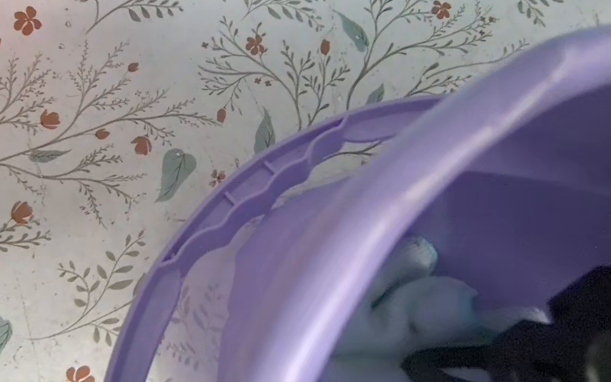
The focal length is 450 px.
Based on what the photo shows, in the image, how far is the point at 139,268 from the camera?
245 millimetres

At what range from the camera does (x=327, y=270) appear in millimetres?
65

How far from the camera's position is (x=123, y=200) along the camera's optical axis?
0.247 metres

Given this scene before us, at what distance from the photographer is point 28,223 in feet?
0.747

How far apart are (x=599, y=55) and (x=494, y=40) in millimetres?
285

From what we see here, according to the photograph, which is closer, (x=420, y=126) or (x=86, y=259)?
(x=420, y=126)

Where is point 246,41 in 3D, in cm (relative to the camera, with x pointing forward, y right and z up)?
(28.9, -4.0, 9.0)

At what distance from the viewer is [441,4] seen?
0.342 metres

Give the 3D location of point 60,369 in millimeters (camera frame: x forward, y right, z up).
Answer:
(223, -132, -91)

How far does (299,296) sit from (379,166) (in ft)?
0.074

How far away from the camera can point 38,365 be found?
219 millimetres

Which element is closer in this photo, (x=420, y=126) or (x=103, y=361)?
(x=420, y=126)

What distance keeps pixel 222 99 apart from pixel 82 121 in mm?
86

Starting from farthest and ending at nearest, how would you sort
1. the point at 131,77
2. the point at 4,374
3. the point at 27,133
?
the point at 131,77 → the point at 27,133 → the point at 4,374

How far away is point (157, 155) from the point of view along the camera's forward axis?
258 millimetres

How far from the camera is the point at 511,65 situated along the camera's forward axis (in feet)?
0.275

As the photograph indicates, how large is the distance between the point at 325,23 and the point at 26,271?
0.236 meters

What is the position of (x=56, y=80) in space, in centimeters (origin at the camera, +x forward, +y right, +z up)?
(24.4, -14.8, 6.2)

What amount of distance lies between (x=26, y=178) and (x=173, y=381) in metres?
0.135

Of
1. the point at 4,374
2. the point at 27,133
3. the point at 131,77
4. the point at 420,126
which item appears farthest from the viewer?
the point at 131,77

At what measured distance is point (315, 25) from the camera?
307 millimetres
